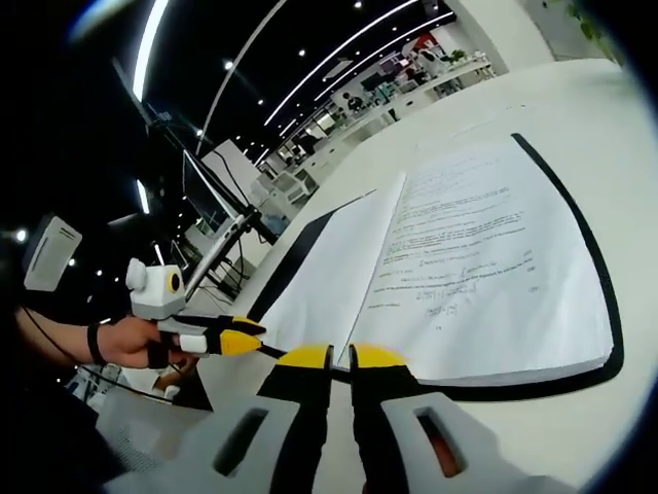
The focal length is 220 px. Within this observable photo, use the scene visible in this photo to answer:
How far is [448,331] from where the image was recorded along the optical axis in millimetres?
113

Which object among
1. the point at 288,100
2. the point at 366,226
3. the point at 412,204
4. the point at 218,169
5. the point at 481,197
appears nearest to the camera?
the point at 481,197

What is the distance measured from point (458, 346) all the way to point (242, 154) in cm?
520.0

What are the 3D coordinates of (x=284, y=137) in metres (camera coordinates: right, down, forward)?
(-1.361, -2.938, 4.935)

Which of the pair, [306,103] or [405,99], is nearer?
[405,99]

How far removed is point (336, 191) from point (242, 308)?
0.386 metres

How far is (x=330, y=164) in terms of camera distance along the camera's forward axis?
2590 mm

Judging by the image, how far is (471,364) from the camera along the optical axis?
88 millimetres

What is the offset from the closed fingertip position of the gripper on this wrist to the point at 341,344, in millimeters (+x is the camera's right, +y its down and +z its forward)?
(0, 15, 43)

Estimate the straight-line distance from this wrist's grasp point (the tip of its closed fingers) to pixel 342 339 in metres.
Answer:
0.048

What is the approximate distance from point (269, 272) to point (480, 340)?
442mm

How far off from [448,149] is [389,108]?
222.4 centimetres

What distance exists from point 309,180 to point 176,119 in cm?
263.2

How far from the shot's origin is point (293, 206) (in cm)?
349.7

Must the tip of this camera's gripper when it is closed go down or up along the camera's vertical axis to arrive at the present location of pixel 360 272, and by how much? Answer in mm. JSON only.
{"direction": "up", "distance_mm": 40}

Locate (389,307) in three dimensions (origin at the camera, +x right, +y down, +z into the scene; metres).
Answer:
(0.041, 0.044, 0.164)

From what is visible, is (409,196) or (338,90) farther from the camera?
(338,90)

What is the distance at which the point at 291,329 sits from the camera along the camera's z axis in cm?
24.0

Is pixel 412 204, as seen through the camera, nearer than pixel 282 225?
Yes

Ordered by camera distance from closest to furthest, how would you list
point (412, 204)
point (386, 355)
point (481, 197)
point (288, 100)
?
point (386, 355) → point (481, 197) → point (412, 204) → point (288, 100)

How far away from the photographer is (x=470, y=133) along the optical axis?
0.297 metres

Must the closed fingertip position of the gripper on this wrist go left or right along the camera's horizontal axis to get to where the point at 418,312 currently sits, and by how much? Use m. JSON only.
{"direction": "right", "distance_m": 0.053}

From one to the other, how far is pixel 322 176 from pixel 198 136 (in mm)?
2644

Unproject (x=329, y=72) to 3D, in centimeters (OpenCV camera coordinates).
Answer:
(-21.0, -488.5, 445.0)

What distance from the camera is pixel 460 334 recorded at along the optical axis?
106 millimetres

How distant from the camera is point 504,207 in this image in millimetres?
143

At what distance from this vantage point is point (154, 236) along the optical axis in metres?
1.263
